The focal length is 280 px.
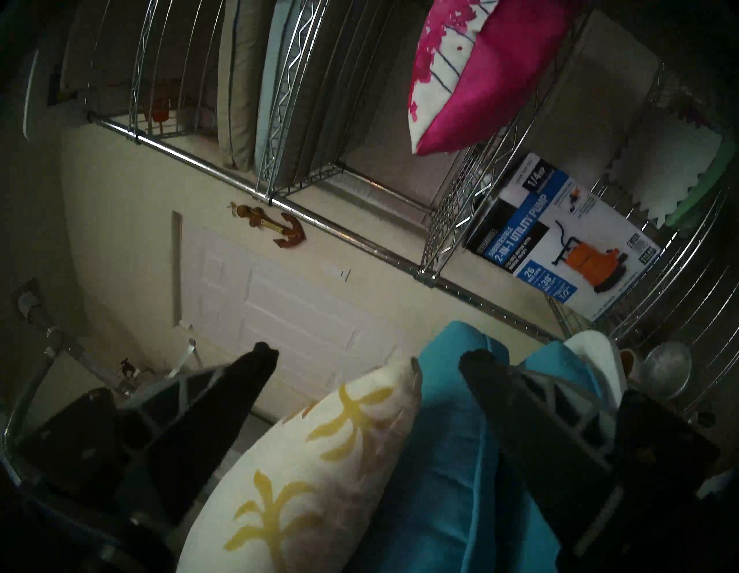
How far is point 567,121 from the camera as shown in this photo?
2.293ft

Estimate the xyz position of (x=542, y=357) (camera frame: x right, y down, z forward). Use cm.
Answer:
(18.4, 7.6, 27.9)

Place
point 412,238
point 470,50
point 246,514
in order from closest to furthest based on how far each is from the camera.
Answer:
point 246,514 < point 470,50 < point 412,238

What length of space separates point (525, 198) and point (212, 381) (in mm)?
516

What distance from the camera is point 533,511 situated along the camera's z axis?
173 mm

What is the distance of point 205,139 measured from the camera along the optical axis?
1.051 metres

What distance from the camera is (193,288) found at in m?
1.504

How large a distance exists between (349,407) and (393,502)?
80 mm

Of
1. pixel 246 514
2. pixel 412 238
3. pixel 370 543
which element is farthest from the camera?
pixel 412 238

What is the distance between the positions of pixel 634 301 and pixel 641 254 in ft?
0.346

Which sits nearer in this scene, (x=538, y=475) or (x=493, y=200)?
(x=538, y=475)

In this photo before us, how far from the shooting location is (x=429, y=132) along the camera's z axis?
275 millimetres

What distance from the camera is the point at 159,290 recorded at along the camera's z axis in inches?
61.44

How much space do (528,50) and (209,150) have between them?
3.961ft

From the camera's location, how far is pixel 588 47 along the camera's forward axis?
577 millimetres

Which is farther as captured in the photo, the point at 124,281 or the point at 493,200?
the point at 124,281

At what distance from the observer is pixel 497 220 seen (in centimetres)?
48.3

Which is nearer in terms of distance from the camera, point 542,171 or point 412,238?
point 542,171

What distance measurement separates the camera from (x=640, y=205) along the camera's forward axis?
0.460m

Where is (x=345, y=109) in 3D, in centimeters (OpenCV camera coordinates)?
(-6.0, -46.6, 71.4)

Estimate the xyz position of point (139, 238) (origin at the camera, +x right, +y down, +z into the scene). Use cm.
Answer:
(-126.7, -25.7, 140.2)

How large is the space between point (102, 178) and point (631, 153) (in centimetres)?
225.4

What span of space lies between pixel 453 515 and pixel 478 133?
1.160 feet
